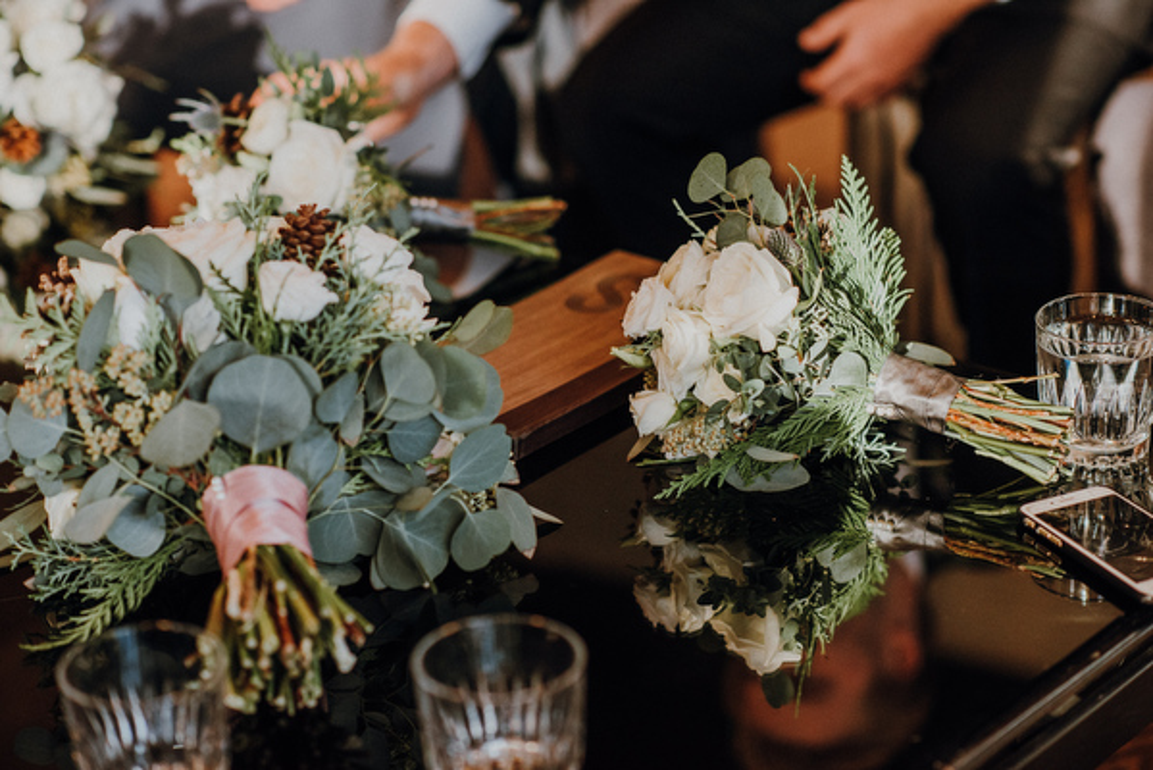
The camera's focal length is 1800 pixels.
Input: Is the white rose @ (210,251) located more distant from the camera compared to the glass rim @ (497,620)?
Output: Yes.
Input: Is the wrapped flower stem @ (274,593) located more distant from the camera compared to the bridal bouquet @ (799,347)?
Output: No.
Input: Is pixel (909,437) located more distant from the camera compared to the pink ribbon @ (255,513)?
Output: Yes.
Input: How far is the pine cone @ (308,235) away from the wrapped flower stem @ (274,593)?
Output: roughly 24.4 centimetres
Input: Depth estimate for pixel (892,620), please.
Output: 105.7 centimetres.
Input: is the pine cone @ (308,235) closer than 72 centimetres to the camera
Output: No.
